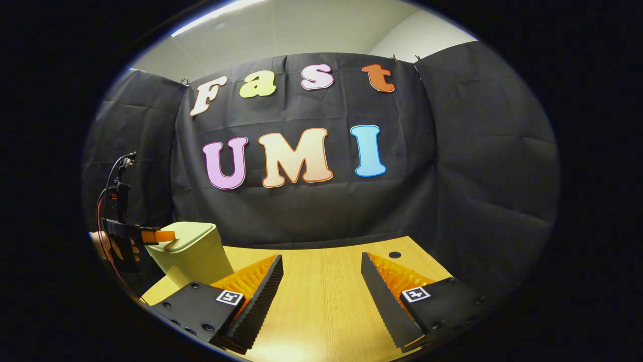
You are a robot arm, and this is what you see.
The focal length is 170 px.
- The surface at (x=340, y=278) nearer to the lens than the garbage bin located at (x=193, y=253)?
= Nope.
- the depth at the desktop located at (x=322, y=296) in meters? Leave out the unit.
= 0.425
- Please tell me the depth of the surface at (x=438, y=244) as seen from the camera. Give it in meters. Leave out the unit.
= 0.861
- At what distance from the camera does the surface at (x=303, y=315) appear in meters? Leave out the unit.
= 0.343
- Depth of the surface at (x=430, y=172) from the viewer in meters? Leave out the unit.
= 0.867
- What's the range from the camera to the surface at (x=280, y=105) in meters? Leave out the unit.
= 0.794
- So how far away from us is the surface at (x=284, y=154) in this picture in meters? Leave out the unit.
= 0.817
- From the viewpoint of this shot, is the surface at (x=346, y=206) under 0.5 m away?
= Nope.
